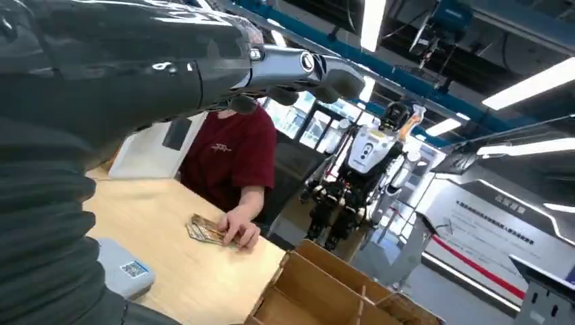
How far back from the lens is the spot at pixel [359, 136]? approx. 168.9 cm
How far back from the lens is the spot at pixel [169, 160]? approx. 65.7 cm
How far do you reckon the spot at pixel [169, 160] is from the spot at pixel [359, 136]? approx. 123.6 cm
